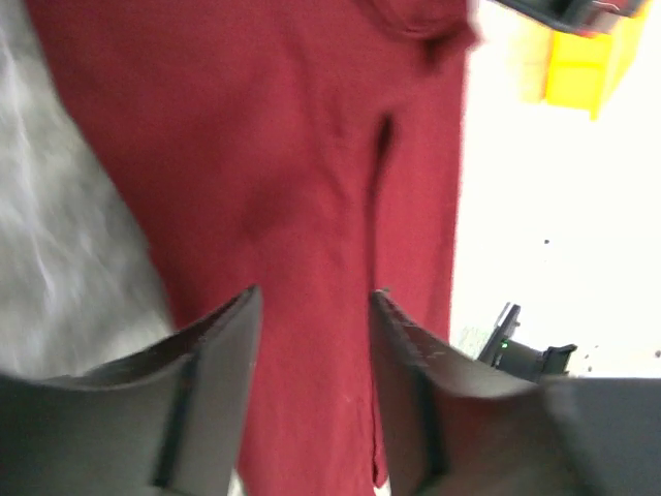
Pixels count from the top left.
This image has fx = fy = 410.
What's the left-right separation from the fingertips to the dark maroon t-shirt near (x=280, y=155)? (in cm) Left by 1.4 cm.
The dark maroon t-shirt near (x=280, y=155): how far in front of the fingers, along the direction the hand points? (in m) Approx. 0.050 m.
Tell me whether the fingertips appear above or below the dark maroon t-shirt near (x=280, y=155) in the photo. Below.
